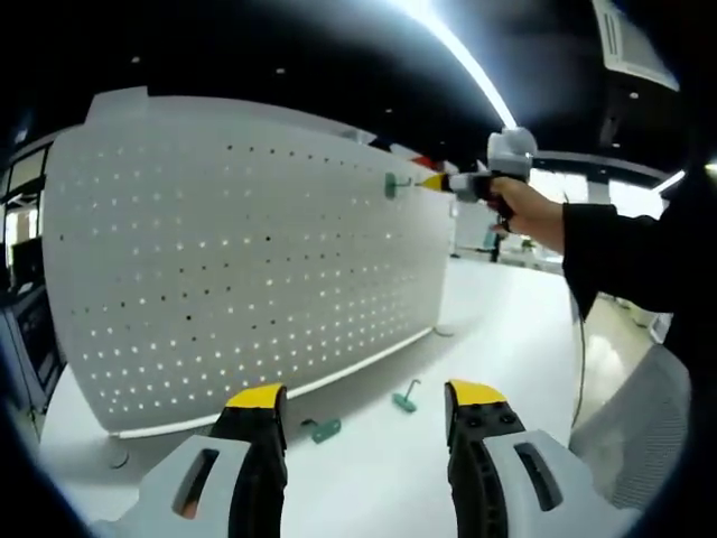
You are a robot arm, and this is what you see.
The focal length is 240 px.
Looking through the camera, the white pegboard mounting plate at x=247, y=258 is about 10 inches away.
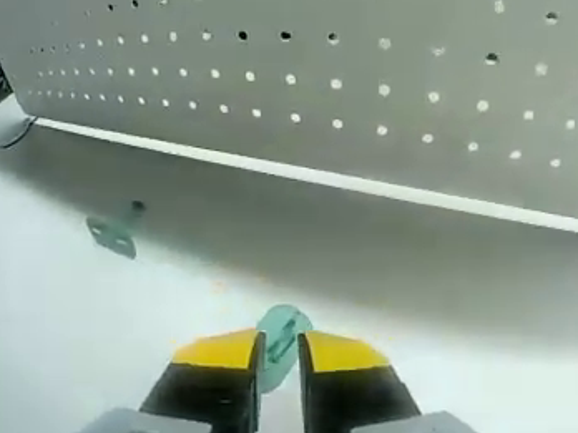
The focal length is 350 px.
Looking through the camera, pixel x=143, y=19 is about 7 inches away.
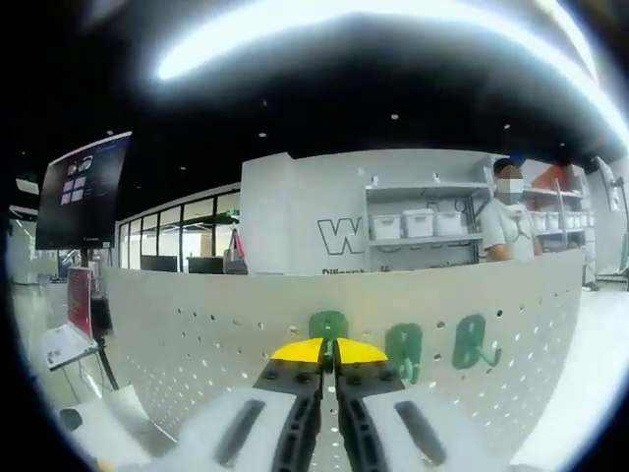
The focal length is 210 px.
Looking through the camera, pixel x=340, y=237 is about 101 inches away.
